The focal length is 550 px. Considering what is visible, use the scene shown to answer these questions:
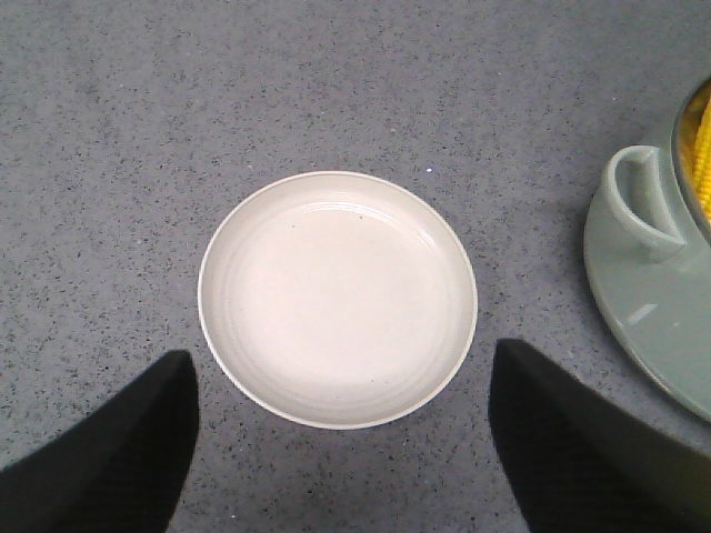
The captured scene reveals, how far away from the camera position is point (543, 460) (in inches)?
3.80

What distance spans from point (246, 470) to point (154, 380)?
270 mm

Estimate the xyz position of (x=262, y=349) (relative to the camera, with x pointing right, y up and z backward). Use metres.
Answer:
(-0.054, -0.071, -0.373)

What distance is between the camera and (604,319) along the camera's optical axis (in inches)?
15.49

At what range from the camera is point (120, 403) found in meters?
0.094

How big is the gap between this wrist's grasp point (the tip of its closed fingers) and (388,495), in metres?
0.258

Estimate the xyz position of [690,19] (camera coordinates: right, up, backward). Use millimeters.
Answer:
(383, 247, -614)

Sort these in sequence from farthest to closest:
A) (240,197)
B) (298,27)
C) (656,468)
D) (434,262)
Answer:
1. (298,27)
2. (240,197)
3. (434,262)
4. (656,468)

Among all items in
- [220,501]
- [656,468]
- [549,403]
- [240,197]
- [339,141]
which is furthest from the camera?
[339,141]

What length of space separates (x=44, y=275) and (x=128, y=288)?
0.194 feet

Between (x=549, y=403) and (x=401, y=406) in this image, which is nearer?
(x=549, y=403)

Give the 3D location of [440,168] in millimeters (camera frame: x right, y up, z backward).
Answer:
(84, 65, -478)

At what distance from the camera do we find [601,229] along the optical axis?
387 mm

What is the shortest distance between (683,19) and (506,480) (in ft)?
1.788

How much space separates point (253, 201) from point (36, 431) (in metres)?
0.204

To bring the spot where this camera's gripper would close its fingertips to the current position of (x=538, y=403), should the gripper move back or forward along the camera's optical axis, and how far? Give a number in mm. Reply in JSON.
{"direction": "back", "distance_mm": 23}

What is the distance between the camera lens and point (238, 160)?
46.2 centimetres

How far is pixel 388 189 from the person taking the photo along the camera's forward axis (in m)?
0.430

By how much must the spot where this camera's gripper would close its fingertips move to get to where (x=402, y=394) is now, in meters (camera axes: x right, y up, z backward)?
(0.039, -0.068, -0.239)

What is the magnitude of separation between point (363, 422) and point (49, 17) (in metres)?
0.473

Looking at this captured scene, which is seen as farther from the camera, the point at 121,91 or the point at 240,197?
the point at 121,91

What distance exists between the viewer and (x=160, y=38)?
527 mm

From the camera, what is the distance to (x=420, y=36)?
56.1 centimetres

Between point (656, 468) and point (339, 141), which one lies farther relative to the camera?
point (339, 141)

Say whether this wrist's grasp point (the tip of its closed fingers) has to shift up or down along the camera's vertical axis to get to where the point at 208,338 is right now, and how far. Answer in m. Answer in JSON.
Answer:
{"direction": "down", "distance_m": 0.031}

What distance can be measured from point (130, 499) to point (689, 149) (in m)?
0.362

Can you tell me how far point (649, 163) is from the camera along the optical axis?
13.45 inches
